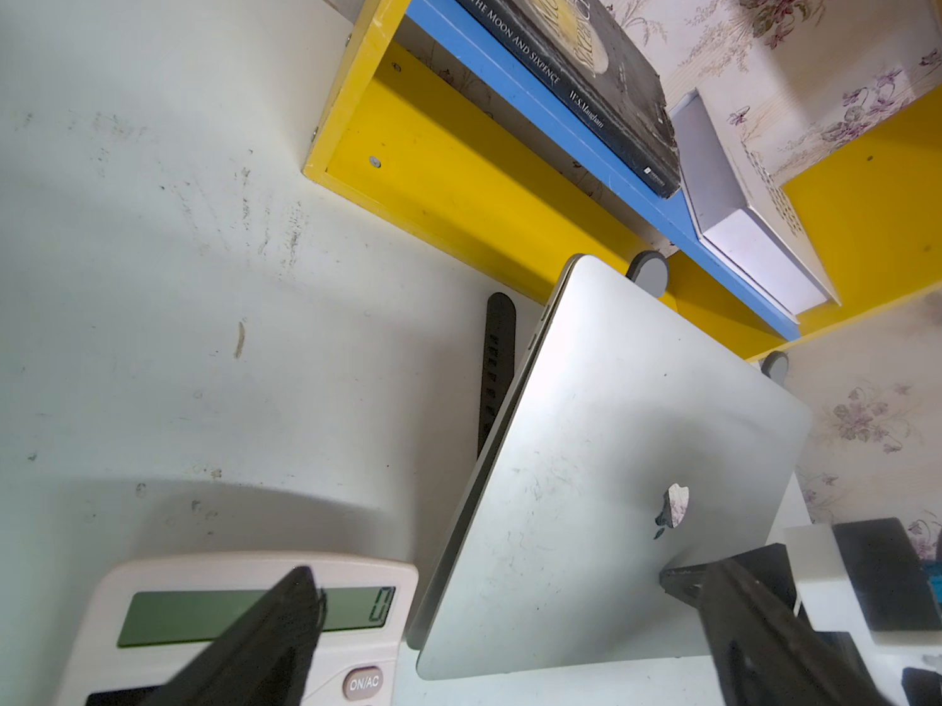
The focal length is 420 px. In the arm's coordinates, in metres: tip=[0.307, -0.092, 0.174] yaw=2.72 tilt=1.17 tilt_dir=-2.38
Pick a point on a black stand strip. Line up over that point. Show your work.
Black stand strip: at (498, 363)
Where the gripper would land: (282, 603)
Gap right in the image ≈ 0.121 m
Gap up in the image ≈ 0.163 m
Image right, in the arm's axes = (cos(yaw), sin(yaw)) = (cos(2.72), sin(2.72)) = (-0.912, 0.409)
Image up, in the arm's axes = (-sin(yaw), cos(yaw)) = (-0.409, -0.912)
Move = gap right * image right + gap up * image up = 0.121 * (-0.912, 0.409) + 0.163 * (-0.409, -0.912) = (-0.177, -0.099) m
Target = tip + move = (0.307, -0.092) + (-0.177, -0.099) = (0.130, -0.191) m
Distance to move = sqrt((-0.177)^2 + (-0.099)^2) = 0.203 m
Lined up to begin with (within 0.02 m)? 0.203 >= 0.02, so no
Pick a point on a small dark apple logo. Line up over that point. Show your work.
Small dark apple logo: at (672, 514)
Where the gripper would land: (282, 603)
Gap right in the image ≈ 0.201 m
Gap up in the image ≈ 0.047 m
Image right, in the arm's axes = (cos(yaw), sin(yaw)) = (cos(2.72), sin(2.72)) = (-0.912, 0.409)
Image up, in the arm's axes = (-sin(yaw), cos(yaw)) = (-0.409, -0.912)
Move = gap right * image right + gap up * image up = 0.201 * (-0.912, 0.409) + 0.047 * (-0.409, -0.912) = (-0.203, 0.039) m
Target = tip + move = (0.307, -0.092) + (-0.203, 0.039) = (0.104, -0.053) m
Distance to move = sqrt((-0.203)^2 + 0.039^2) = 0.207 m
Lined up to begin with (within 0.02 m)? 0.207 >= 0.02, so no
